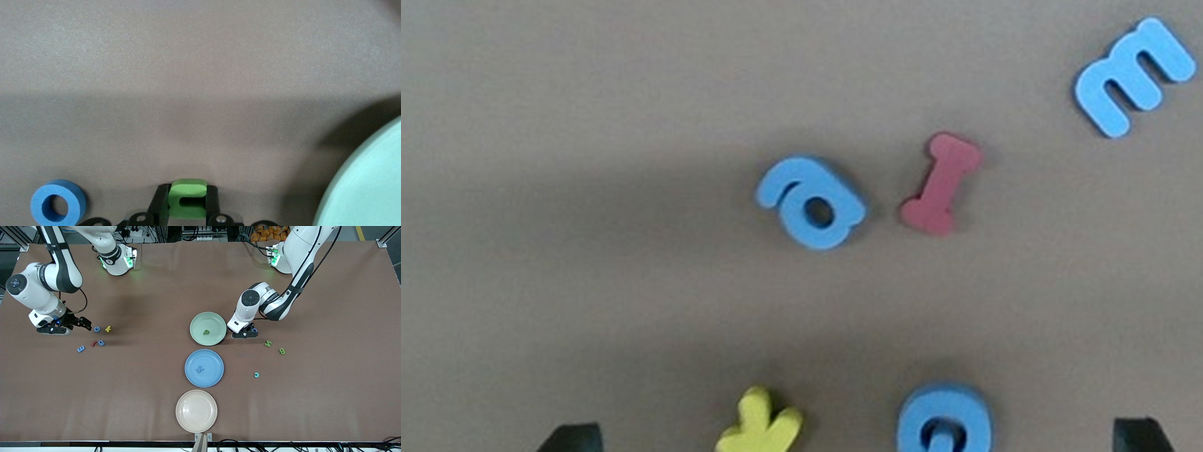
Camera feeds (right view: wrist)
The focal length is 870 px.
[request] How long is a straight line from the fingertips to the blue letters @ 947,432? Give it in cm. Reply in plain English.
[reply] The gap is 13.9 centimeters.
